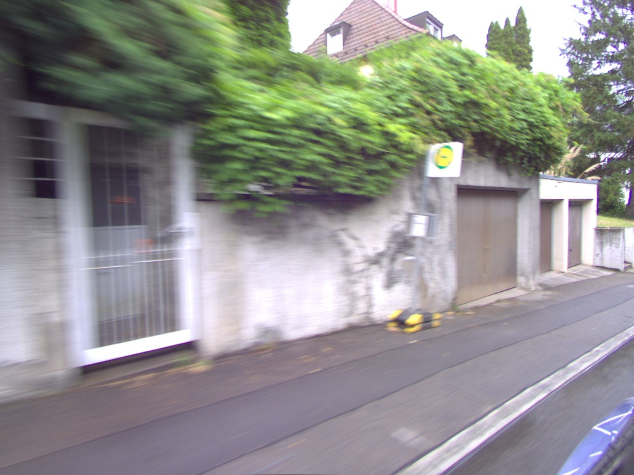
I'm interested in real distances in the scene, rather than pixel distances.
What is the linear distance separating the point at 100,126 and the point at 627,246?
17135mm

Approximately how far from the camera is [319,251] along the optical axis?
16.5ft

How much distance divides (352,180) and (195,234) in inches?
85.7

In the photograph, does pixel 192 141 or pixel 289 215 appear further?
pixel 289 215

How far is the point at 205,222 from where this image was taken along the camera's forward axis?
156 inches

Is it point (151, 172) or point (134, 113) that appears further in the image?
point (151, 172)

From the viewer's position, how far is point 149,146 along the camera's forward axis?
3.59 m

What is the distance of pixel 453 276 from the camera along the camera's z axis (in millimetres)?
7322

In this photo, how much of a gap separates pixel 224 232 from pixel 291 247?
2.98 ft

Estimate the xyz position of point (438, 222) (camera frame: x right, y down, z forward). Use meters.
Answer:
(2.10, -0.26, 6.96)

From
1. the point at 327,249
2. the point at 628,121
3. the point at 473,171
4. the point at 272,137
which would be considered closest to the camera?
the point at 272,137

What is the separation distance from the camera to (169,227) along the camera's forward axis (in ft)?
12.2

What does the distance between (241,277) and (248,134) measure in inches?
57.6

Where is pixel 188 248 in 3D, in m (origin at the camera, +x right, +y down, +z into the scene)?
(-1.32, 0.11, 3.93)

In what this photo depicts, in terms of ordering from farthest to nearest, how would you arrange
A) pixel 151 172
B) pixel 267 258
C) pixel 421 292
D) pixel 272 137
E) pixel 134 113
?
pixel 421 292 > pixel 267 258 > pixel 272 137 > pixel 151 172 > pixel 134 113

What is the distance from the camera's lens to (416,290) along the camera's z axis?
6.03 m

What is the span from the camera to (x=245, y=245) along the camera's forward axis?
427 cm

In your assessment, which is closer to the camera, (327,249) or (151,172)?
(151,172)

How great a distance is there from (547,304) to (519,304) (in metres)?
0.60

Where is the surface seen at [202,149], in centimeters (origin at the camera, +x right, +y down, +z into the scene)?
(-120, -88, 401)

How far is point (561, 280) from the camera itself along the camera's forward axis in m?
11.4

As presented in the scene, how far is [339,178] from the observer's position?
182 inches

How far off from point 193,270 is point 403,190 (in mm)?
3628
